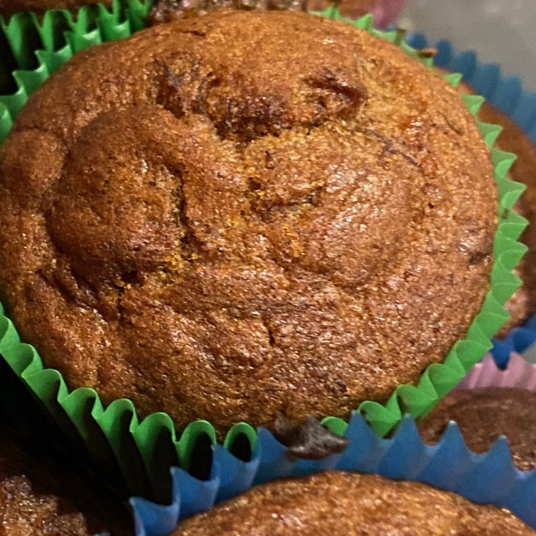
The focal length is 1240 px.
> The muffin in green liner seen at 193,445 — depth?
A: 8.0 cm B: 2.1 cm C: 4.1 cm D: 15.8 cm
D
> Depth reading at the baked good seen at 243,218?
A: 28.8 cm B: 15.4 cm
B
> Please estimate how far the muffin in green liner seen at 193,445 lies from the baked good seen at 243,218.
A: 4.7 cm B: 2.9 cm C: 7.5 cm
B
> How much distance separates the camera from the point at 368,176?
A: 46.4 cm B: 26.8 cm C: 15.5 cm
C
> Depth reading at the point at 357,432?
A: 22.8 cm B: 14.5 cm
B
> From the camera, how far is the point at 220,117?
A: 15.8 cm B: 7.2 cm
A
